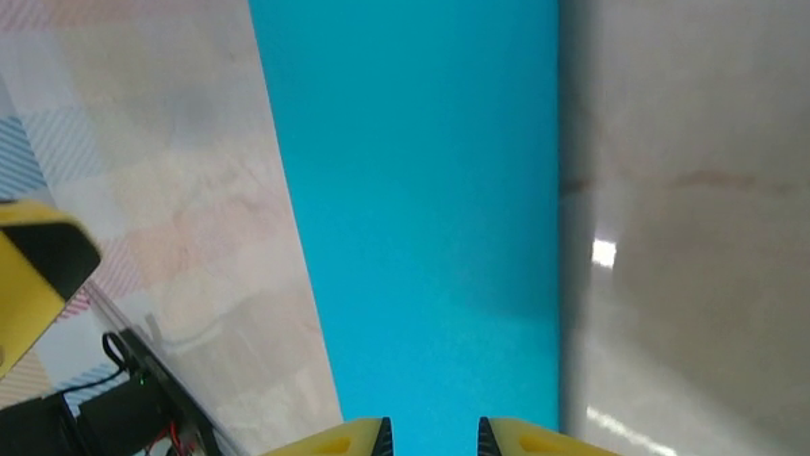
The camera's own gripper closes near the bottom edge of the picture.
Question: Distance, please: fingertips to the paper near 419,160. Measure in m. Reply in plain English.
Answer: Right now, the paper near 419,160 is 0.061 m from the gripper tips.

